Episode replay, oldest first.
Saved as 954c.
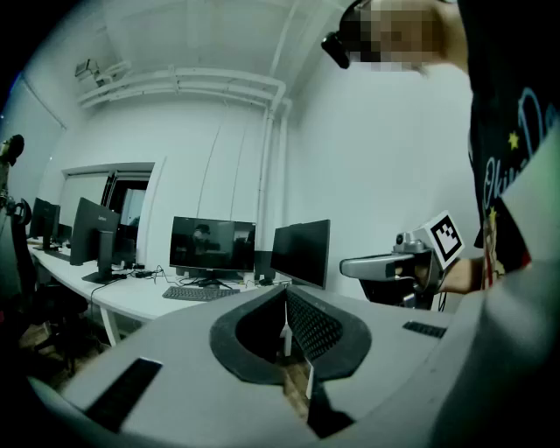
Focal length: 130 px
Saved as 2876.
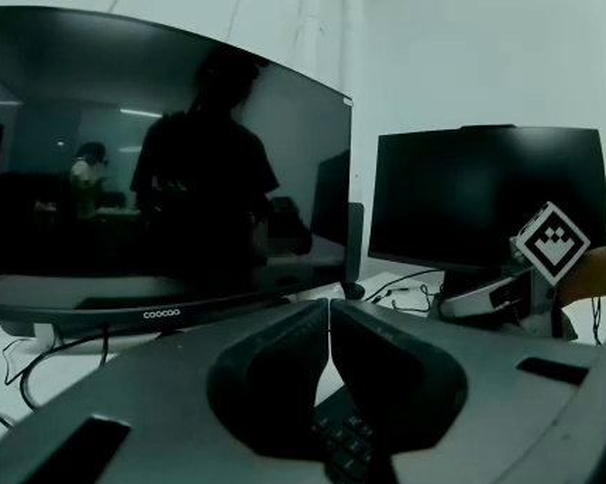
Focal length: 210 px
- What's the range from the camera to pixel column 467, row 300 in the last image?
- 21.0 centimetres
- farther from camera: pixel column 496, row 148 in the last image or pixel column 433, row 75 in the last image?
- Pixel column 433, row 75 in the last image
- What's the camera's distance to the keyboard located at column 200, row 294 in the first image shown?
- 60.1 centimetres
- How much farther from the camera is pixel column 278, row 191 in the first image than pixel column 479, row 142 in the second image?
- 93.0 centimetres
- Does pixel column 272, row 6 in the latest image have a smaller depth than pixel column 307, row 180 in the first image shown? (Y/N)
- Y
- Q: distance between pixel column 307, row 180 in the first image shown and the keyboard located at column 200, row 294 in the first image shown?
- 126.9 centimetres
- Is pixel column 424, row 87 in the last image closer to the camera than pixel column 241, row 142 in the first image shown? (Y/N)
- Y
